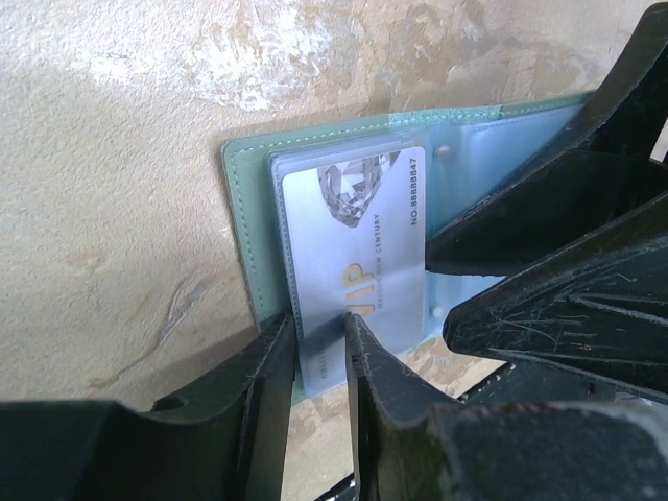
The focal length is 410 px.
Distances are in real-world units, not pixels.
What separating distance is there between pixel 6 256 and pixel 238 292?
63 millimetres

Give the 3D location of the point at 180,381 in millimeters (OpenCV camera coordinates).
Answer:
(-54, 43, 136)

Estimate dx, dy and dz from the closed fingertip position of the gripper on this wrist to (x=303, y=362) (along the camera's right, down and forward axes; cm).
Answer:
(-0.6, 1.7, 0.7)

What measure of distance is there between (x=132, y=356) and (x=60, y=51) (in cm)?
8.5

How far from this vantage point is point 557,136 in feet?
0.502

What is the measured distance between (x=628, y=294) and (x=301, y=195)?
9.7cm

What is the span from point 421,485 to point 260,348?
0.067 meters

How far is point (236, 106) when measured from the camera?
12.2 cm

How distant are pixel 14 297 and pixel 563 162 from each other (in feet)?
0.572

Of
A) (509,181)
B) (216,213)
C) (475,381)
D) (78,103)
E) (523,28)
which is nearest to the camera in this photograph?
(78,103)

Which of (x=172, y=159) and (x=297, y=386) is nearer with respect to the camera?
(x=172, y=159)

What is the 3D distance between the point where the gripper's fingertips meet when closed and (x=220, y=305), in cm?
3.5

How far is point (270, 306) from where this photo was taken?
0.480ft

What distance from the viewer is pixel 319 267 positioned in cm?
14.3

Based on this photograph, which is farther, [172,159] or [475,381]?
[475,381]

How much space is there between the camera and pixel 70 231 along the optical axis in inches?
4.22

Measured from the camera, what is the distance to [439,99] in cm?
16.6

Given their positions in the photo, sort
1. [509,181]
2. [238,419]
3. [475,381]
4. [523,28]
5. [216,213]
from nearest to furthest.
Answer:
[238,419], [216,213], [509,181], [523,28], [475,381]

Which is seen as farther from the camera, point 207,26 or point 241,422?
point 207,26

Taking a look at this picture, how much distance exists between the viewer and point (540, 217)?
6.02 inches

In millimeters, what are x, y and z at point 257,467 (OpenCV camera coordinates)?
(-17, 44, 84)

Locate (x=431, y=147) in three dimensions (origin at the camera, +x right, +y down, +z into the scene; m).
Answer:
(0.034, -0.040, 0.152)

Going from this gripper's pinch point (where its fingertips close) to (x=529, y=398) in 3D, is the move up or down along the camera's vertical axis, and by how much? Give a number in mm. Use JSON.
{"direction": "down", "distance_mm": 73}

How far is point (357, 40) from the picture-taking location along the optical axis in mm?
139

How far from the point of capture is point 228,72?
0.389 ft

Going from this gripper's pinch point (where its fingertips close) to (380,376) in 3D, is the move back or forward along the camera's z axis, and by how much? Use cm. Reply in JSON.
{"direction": "back", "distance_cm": 6.1}

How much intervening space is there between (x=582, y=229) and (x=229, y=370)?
0.453 ft
